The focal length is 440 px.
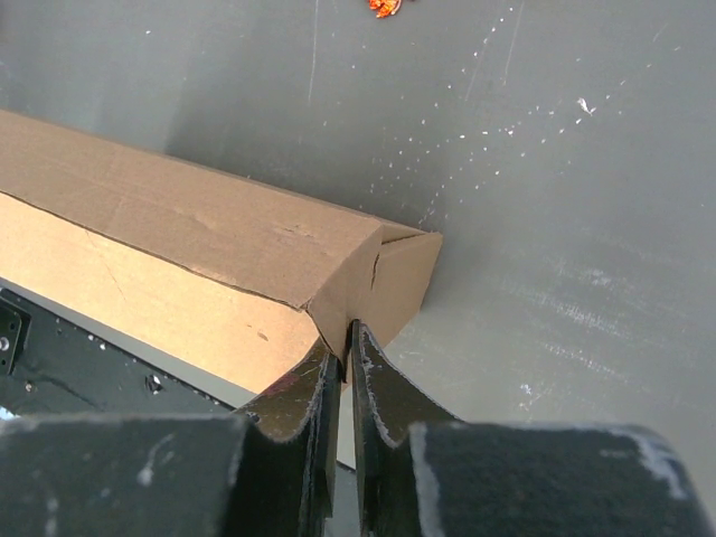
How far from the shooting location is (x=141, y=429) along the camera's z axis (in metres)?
0.033

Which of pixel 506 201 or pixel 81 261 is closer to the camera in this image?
pixel 81 261

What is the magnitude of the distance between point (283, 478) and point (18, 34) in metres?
0.573

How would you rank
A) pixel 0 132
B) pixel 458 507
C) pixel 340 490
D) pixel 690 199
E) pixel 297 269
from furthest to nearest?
pixel 340 490 → pixel 690 199 → pixel 0 132 → pixel 297 269 → pixel 458 507

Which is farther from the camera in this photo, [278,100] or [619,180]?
[278,100]

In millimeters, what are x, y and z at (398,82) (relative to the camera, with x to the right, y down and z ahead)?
(31, -143, 328)

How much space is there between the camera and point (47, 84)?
16.80 inches

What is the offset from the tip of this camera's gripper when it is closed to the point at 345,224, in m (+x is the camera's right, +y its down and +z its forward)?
(-0.001, -0.039, 0.021)

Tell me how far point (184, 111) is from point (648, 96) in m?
0.357

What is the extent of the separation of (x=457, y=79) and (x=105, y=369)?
0.402m

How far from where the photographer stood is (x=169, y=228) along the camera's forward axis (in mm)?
168

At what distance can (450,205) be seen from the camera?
0.321 meters

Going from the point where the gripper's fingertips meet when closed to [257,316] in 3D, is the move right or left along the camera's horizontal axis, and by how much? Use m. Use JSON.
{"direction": "left", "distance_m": 0.030}

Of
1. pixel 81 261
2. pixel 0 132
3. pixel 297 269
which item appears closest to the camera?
pixel 297 269

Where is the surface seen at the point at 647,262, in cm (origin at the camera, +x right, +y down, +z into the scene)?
(19.0, -0.7, 28.5)

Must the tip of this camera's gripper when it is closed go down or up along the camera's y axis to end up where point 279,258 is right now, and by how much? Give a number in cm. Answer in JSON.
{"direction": "up", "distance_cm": 2.5}

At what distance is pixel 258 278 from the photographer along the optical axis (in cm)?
14.4

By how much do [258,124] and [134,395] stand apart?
272 mm

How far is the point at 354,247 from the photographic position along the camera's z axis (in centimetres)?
15.7

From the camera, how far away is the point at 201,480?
30 millimetres

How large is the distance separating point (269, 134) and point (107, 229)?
21.7 centimetres

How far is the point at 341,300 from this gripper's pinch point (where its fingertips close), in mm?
12

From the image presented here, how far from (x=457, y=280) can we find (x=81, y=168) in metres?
0.241

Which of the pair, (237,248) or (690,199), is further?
(690,199)

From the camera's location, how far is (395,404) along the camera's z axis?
0.082 meters

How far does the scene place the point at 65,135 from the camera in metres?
0.232

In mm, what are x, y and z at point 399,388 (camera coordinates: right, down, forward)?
(9, 24, 90)
